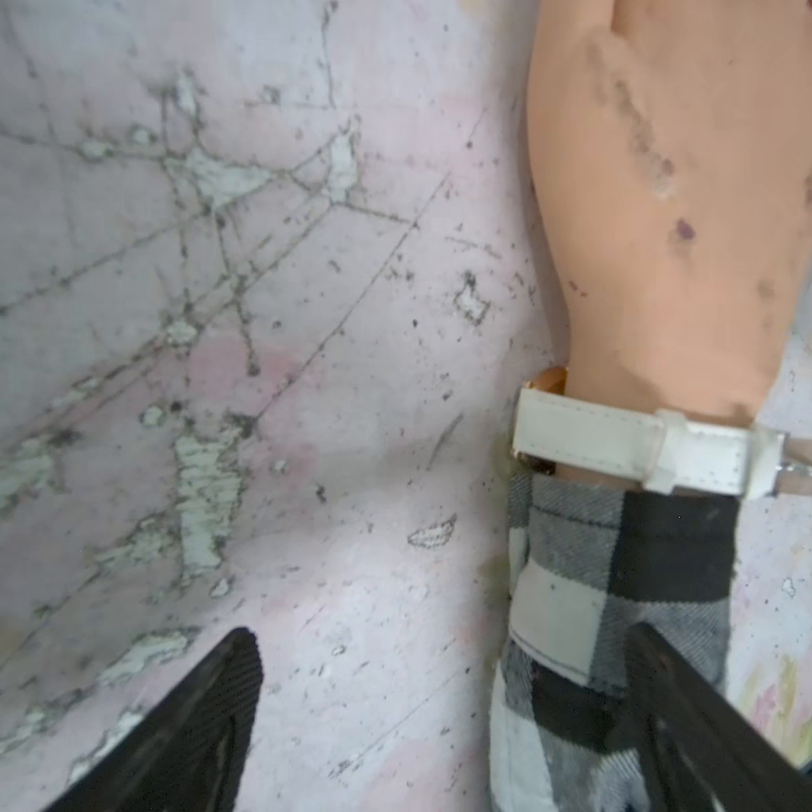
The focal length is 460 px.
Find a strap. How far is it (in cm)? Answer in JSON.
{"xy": [660, 449], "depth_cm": 10.3}
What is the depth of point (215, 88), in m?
0.090
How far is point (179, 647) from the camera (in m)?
0.105
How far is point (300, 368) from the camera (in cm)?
10.7
